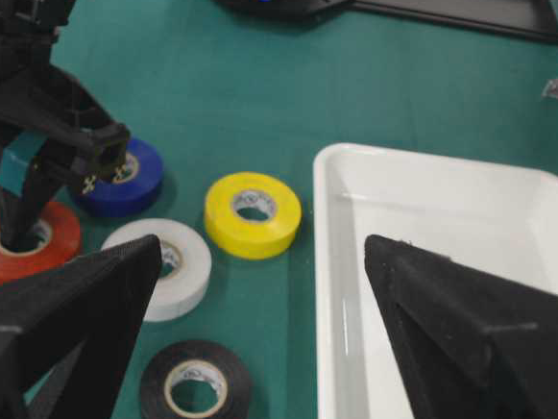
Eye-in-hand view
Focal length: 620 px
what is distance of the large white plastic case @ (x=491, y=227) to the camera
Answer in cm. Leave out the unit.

51.9

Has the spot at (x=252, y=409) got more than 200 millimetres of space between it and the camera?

Yes.

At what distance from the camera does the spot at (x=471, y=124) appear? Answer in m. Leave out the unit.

0.618

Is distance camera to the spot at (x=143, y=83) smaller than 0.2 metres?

No.

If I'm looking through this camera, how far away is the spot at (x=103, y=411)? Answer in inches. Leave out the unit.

4.7

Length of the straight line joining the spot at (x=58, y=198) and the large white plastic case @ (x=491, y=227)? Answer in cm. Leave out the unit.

34.7

